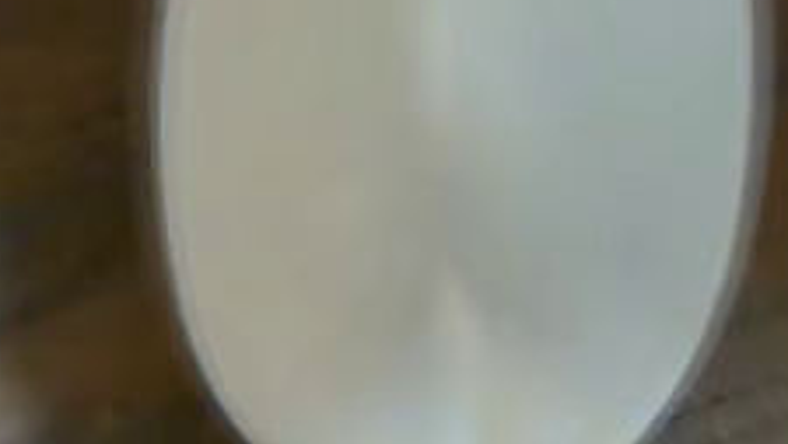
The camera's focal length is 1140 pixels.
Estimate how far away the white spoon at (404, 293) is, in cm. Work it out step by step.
Physical size ≈ 4.1 cm
Endpoints: (180, 293), (723, 293)
Size in the image = 723 - 180 = 543 px
Depth = focal length · physical size / size in the image = 1140 · 4.1 / 543 = 8.6 cm
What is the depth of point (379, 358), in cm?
8.7
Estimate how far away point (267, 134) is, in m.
0.082
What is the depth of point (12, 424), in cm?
9.1
